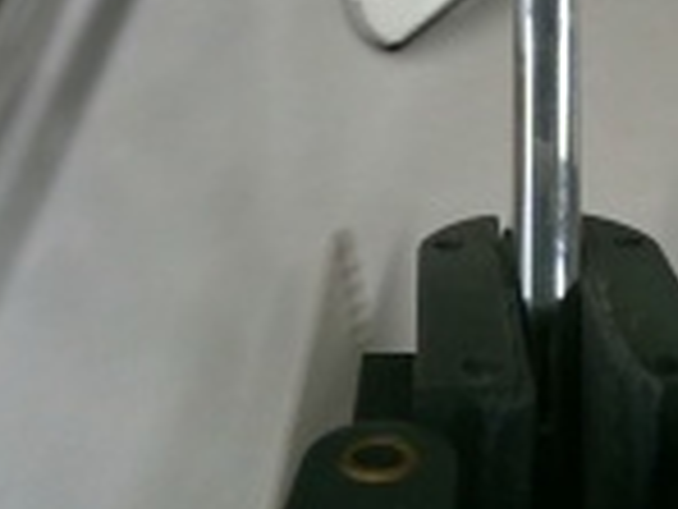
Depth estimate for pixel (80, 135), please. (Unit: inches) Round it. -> That's 8 in.
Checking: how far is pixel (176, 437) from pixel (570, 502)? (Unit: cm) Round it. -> I get 10 cm.
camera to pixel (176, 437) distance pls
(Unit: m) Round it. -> I'd estimate 0.17 m.
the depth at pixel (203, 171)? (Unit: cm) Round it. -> It's roughly 18 cm from the lens.
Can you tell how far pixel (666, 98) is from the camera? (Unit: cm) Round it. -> I'd say 17 cm.
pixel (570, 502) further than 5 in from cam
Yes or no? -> no
